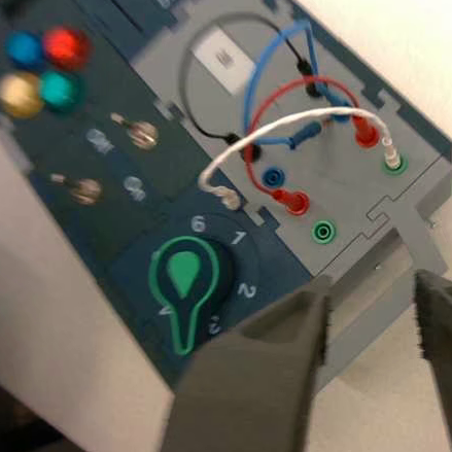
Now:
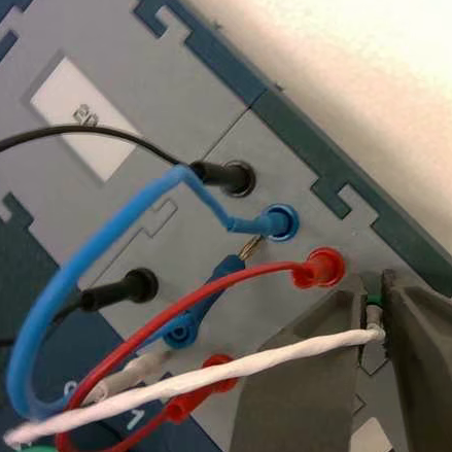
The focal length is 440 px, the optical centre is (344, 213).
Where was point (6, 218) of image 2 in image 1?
[167, 117]
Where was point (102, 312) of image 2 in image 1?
[225, 170]
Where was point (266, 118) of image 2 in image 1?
[337, 52]
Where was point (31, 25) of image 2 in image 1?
[196, 5]
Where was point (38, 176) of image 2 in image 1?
[191, 91]
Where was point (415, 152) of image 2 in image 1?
[430, 106]
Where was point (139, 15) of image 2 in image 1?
out of view
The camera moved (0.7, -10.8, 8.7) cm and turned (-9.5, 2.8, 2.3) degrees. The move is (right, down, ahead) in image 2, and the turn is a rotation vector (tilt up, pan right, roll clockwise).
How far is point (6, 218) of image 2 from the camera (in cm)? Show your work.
In image 1: (167, 117)
Lens distortion: small
Corrected for the turn = (167, 117) rotated by (9.5, -2.8, -2.3) degrees = (126, 42)
Shift in y = 42 - 218 = -176 px
Pixels from centre = 42 - 213 = -171 px
Depth = (focal length * move down - pixels from centre * move ahead) / shift = (440 * (-10.8) - (-171) * 8.7) / (-176) = (-4752 - (-1487.7)) / (-176) = -3264.3 / (-176) = 18.5 cm
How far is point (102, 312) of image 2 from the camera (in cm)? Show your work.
In image 1: (225, 170)
Lens distortion: small
Corrected for the turn = (225, 170) rotated by (9.5, -2.8, -2.3) degrees = (194, 99)
Shift in y = 99 - 312 = -213 px
Pixels from centre = 99 - 213 = -114 px
Depth = (focal length * move down - pixels from centre * move ahead) / shift = (440 * (-10.8) - (-114) * 8.7) / (-213) = (-4752 - (-991.8)) / (-213) = -3760.2 / (-213) = 17.7 cm
